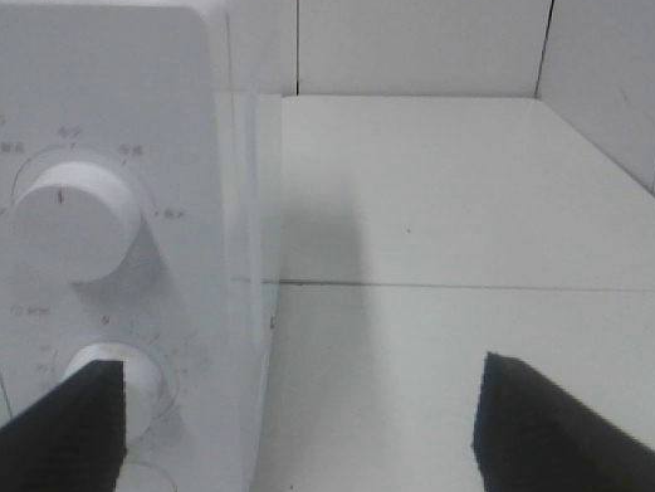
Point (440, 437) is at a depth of 15.0in.
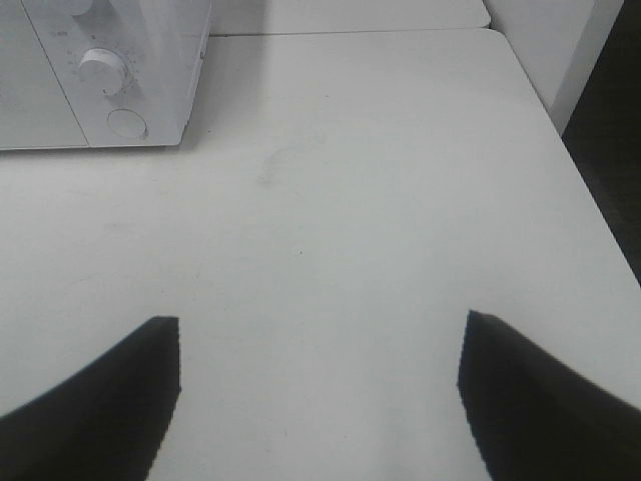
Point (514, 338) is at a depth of 4.0in.
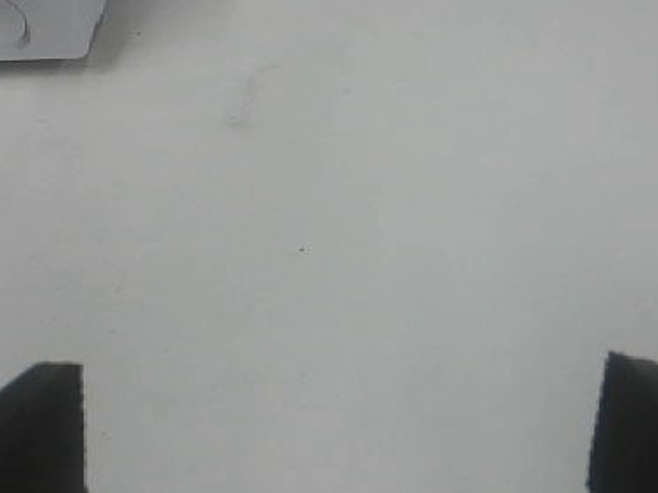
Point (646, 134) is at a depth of 19.3in.
